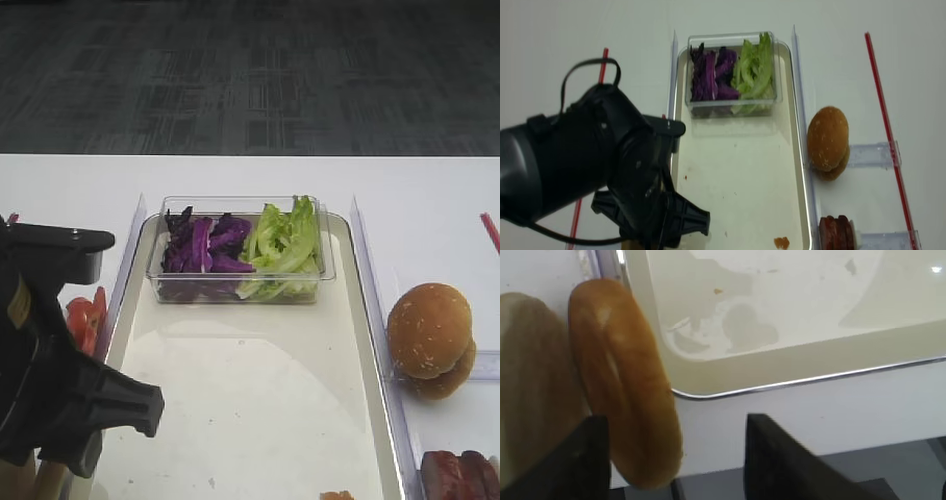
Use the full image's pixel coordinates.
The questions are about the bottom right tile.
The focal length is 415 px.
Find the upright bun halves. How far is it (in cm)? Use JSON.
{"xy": [625, 382], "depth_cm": 13.7}
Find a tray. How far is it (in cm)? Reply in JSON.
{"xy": [776, 373], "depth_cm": 20.3}
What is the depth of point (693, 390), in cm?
20.0
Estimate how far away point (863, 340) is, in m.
0.213
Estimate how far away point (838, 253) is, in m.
0.202
